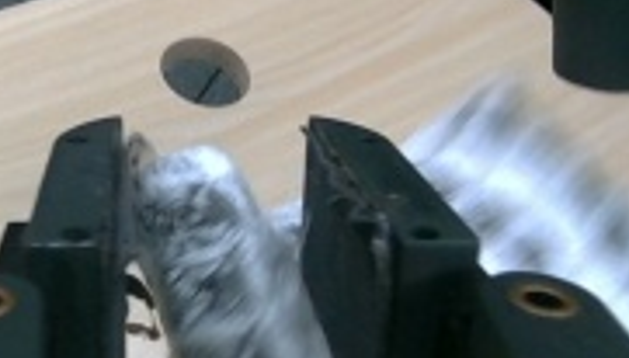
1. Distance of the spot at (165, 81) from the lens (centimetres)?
Approximately 39.0 centimetres
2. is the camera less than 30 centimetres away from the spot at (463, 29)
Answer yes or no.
No
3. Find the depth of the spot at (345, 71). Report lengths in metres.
Approximately 0.436 metres
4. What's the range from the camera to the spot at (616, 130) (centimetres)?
Approximately 48.5 centimetres
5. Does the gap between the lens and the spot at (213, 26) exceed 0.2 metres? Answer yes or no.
Yes
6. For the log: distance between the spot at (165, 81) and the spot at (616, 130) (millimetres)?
Approximately 269 millimetres
